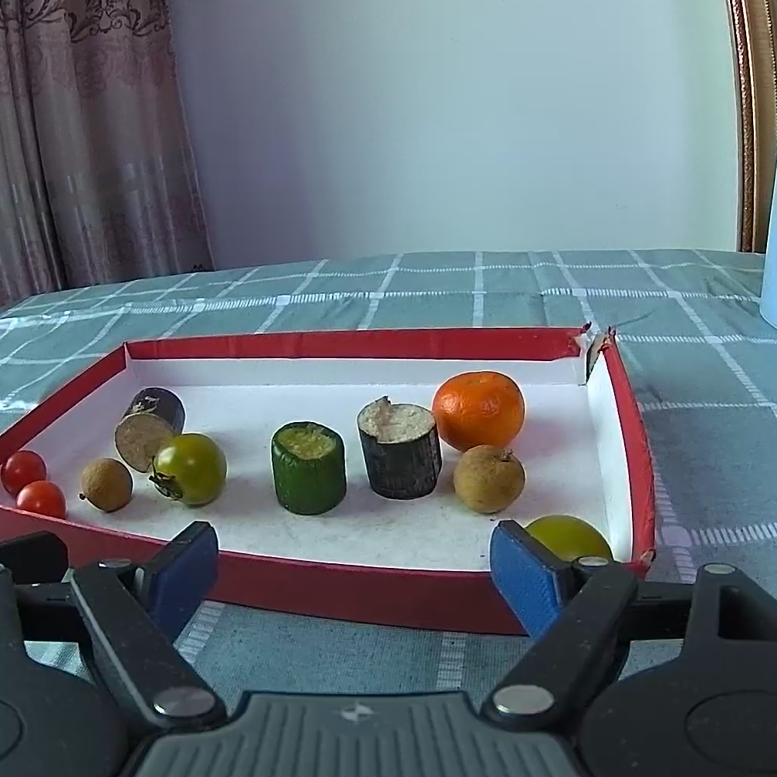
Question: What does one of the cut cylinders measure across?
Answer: ~3.1 cm

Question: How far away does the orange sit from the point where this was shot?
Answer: ~25.8 cm

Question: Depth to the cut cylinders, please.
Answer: ~23.9 cm

